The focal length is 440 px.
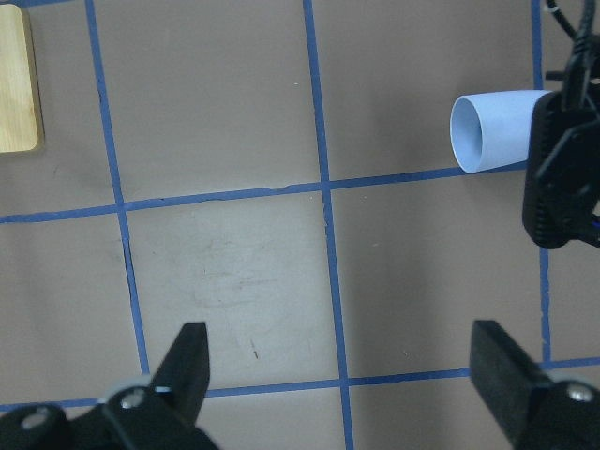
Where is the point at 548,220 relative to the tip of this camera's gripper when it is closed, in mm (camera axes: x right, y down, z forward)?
(123, -40, 86)

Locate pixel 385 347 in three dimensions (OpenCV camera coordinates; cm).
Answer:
(9.3, 14.8, 52.3)

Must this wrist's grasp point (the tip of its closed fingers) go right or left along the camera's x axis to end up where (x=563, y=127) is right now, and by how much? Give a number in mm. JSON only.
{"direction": "right", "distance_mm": 130}

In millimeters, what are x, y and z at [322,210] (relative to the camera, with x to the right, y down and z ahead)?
(16, -15, 504)

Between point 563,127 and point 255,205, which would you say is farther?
point 255,205

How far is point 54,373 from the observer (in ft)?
1.781

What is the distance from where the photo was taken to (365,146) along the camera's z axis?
1.615 feet

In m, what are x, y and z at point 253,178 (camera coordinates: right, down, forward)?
(-0.062, -0.051, 0.501)

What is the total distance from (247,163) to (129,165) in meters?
0.137

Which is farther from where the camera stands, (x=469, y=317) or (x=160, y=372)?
(x=469, y=317)

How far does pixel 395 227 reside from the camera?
50.3cm

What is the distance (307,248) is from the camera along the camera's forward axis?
0.510 meters

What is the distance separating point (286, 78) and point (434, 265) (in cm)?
27.1

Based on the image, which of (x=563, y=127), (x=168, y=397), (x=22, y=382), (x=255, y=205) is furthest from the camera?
(x=22, y=382)

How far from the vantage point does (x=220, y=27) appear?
480 mm

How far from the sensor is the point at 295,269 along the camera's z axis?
51.4 cm

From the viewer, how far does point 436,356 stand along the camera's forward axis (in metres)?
0.523

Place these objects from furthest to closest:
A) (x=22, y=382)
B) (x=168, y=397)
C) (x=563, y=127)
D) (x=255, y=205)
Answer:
(x=22, y=382)
(x=255, y=205)
(x=563, y=127)
(x=168, y=397)

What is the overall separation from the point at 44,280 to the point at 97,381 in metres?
0.140

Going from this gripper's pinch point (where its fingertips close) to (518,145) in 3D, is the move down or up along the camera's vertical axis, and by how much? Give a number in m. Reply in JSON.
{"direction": "up", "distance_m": 0.114}

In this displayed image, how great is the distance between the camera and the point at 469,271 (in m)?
0.507

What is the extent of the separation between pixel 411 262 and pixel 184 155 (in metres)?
0.289

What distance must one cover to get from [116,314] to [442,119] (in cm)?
44.4

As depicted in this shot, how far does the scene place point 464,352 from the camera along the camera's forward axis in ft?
1.708

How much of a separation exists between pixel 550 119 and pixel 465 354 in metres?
0.354

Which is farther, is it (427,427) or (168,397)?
(427,427)

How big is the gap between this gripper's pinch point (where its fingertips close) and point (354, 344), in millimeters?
383
